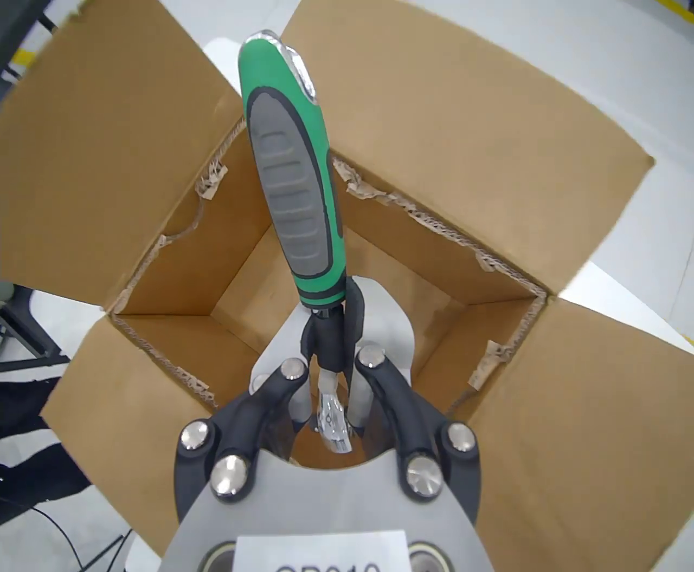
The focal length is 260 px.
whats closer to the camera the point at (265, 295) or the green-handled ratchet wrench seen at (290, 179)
That would be the green-handled ratchet wrench seen at (290, 179).
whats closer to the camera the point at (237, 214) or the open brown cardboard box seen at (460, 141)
That would be the open brown cardboard box seen at (460, 141).
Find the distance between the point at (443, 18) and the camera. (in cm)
18.4 centimetres or so.
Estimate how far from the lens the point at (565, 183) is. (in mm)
177 millimetres or so.
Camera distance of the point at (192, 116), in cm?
I'd say 20.0 centimetres.
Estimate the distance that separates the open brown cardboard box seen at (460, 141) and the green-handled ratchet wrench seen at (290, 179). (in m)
About 0.172 metres.
